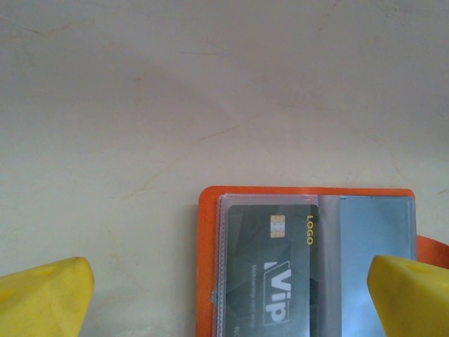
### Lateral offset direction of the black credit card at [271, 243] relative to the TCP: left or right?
Right.

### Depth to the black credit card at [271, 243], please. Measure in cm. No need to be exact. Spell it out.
Fourteen centimetres.

